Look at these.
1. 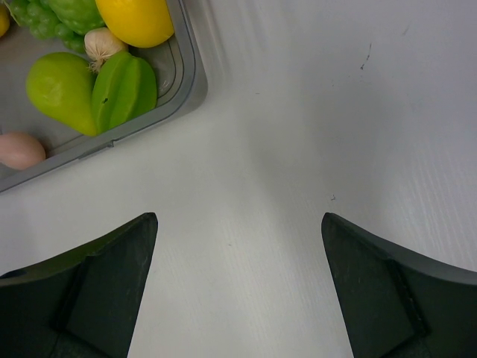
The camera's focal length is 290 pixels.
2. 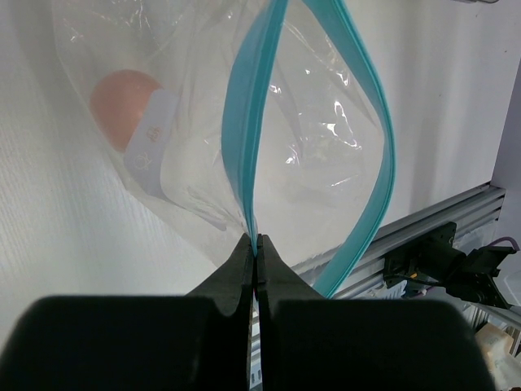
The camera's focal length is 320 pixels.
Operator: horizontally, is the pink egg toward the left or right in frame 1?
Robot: left
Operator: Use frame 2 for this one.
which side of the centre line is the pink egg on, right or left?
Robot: left
